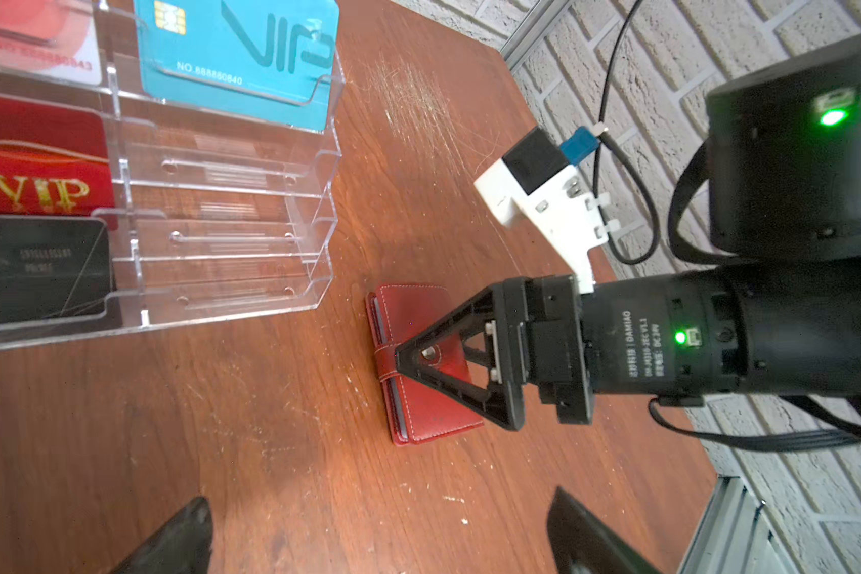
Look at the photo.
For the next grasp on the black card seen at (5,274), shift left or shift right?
Left!

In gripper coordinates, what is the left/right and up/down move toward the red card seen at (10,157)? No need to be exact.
The in-plane displacement from the gripper axis to the red card seen at (10,157) amounts to 13 centimeters to the left and 8 centimeters up.

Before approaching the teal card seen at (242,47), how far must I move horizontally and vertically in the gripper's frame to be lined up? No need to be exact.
In the gripper frame, pointing the fingers straight at the teal card seen at (242,47) calls for a shift of 6 centimeters to the left and 12 centimeters up.

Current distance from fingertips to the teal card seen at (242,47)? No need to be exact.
It measures 19 centimeters.

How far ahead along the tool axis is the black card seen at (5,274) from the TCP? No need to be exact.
The black card seen at (5,274): 7 centimeters.

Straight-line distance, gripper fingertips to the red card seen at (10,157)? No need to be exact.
The red card seen at (10,157) is 17 centimeters away.

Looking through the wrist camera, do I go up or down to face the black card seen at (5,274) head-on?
Needs to go up.

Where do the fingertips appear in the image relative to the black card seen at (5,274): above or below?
In the image, the fingertips are below the black card seen at (5,274).

